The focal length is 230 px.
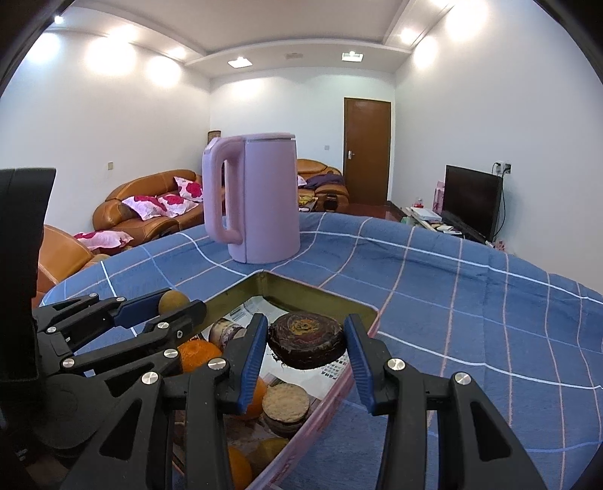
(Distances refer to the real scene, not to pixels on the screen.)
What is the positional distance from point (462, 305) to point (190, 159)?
4.176m

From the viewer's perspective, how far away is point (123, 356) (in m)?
0.076

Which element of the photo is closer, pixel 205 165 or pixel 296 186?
pixel 205 165

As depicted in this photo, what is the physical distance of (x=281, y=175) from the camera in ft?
1.124

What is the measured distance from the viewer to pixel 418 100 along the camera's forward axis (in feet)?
7.601

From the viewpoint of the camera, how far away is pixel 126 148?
1.966m

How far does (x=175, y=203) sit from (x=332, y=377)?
254.6cm

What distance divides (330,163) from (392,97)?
71.70 inches

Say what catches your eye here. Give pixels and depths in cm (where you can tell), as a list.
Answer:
- dark flat fruit (306, 344): 10.5 cm
- ceiling cove (294, 51)

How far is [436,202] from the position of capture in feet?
6.543

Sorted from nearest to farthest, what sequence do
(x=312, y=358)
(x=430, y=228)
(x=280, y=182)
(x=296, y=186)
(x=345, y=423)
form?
(x=312, y=358) → (x=345, y=423) → (x=280, y=182) → (x=296, y=186) → (x=430, y=228)

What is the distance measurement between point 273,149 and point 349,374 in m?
0.309

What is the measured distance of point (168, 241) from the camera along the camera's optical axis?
1.286 feet

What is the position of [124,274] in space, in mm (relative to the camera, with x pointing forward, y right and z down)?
(295, -293, 25)

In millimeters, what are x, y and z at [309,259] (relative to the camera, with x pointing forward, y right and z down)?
(395, 10, 0)

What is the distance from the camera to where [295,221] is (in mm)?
399

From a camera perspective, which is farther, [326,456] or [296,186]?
[296,186]

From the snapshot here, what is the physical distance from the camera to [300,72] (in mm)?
3246
